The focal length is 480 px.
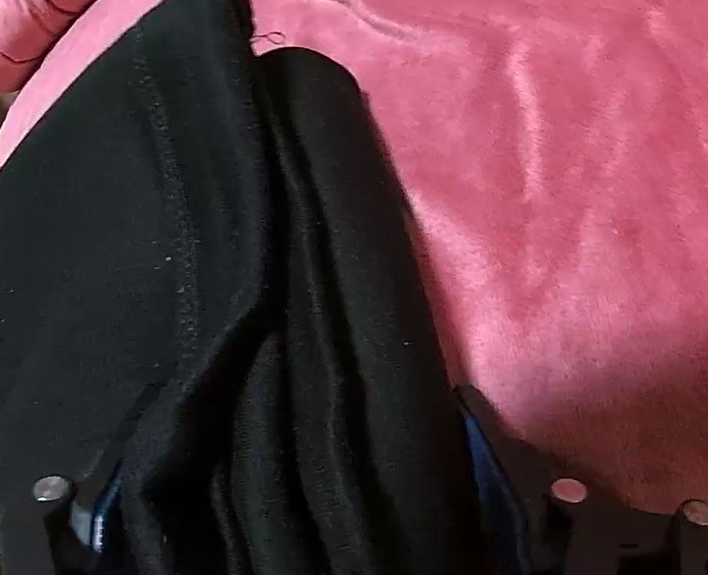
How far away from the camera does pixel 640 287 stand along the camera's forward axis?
0.096 m

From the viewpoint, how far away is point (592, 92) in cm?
11.6

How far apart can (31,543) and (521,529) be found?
7.7 centimetres

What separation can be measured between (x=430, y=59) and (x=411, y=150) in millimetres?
37

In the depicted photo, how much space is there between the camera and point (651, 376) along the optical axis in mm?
89

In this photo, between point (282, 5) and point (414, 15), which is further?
point (282, 5)

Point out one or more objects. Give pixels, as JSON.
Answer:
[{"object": "pants", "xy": [172, 265]}]

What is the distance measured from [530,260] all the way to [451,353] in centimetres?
3.0

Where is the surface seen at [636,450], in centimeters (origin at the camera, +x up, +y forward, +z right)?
(-3.5, 8.5, 6.0)

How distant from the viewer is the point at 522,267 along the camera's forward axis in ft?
0.371

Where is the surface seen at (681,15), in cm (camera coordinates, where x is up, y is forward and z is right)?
(8.1, 10.6, 10.5)

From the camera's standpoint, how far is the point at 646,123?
10.6 cm

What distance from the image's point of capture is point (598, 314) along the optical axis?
100mm

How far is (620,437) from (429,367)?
0.046m

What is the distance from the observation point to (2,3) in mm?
505

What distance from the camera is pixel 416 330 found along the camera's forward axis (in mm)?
111
